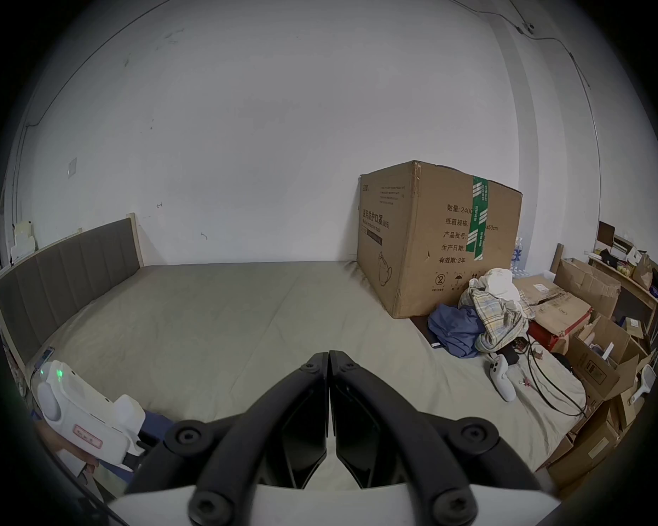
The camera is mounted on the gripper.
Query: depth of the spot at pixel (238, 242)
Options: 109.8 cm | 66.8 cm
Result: 109.8 cm
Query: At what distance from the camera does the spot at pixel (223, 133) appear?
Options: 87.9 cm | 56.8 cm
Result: 87.9 cm
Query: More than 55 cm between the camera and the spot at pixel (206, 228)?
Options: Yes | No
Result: Yes
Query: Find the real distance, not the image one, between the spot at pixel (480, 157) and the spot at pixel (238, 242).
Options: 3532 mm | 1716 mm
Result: 1716 mm
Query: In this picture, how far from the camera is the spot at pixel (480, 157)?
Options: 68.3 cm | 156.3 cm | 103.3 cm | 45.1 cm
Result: 103.3 cm
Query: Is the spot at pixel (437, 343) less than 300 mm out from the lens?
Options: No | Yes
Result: No
